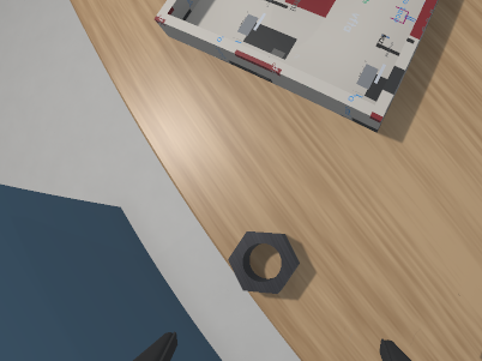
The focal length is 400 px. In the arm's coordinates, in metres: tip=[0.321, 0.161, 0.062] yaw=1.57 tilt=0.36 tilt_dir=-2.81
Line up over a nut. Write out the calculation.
Nut: pixel (247, 271)
Spot straight below the gripper: (309, 290)
Offset right in the picture ≈ -0.040 m
Offset up in the picture ≈ 0.013 m
Picture right, in the arm's axes = (cos(yaw), sin(yaw)) = (cos(1.57), sin(1.57)) = (0.001, 1.000)
Picture up, in the arm's axes = (-sin(yaw), cos(yaw)) = (-1.000, 0.001)
Move = offset right × picture right + offset up × picture up = -0.040 × (0.001, 1.000) + 0.013 × (-1.000, 0.001) = (-0.013, -0.040) m
Target = tip + move = (0.321, 0.161) + (-0.013, -0.040) = (0.308, 0.121) m
Length of the move = √((-0.013)² + (-0.040)²) = 0.042 m
Lined up before moving (within 0.02 m)? 0.042 ≥ 0.02, so no
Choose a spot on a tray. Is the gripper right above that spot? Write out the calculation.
Tray: pixel (318, 19)
Spot straight below the gripper: (309, 290)
Offset right in the picture ≈ 0.003 m
Offset up in the picture ≈ 0.198 m
Picture right, in the arm's axes = (cos(yaw), sin(yaw)) = (cos(1.57), sin(1.57)) = (0.001, 1.000)
Picture up, in the arm's axes = (-sin(yaw), cos(yaw)) = (-1.000, 0.001)
Move = offset right × picture right + offset up × picture up = 0.003 × (0.001, 1.000) + 0.198 × (-1.000, 0.001) = (-0.198, 0.003) m
Target = tip + move = (0.321, 0.161) + (-0.198, 0.003) = (0.123, 0.164) m
Length of the move = √((-0.198)² + 0.003²) = 0.198 m
Lined up (within 0.02 m)? 0.198 ≥ 0.02, so no
